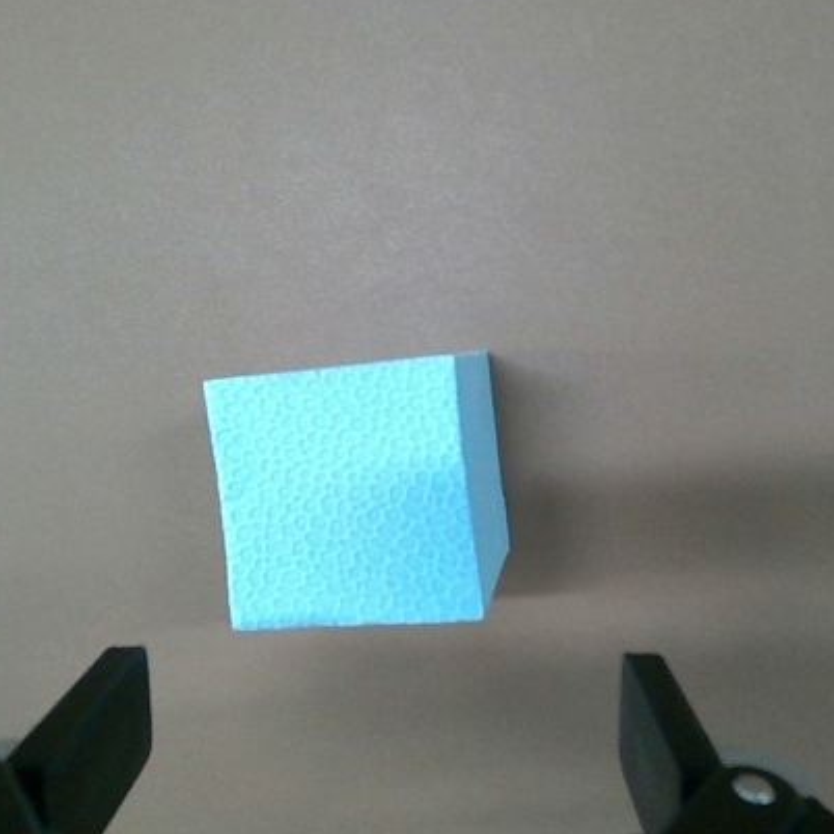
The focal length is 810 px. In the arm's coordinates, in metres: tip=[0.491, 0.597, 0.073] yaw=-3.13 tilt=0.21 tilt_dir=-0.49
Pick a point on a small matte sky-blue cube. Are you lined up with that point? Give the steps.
Small matte sky-blue cube: at (359, 471)
Where the gripper would land: (454, 572)
Error right in the picture ≈ -0.011 m
Error up in the picture ≈ 0.038 m
Picture right, in the arm's axes = (cos(yaw), sin(yaw)) = (cos(-3.13), sin(-3.13)) = (-1.000, -0.012)
Picture up, in the arm's axes = (-sin(yaw), cos(yaw)) = (0.012, -1.000)
Move = error right × picture right + error up × picture up = -0.011 × (-1.000, -0.012) + 0.038 × (0.012, -1.000) = (0.011, -0.038) m
Target = tip + move = (0.491, 0.597) + (0.011, -0.038) = (0.502, 0.559) m
Length of the move = √(0.011² + (-0.038)²) = 0.040 m
Lined up (within 0.02 m)? 0.040 ≥ 0.02, so no
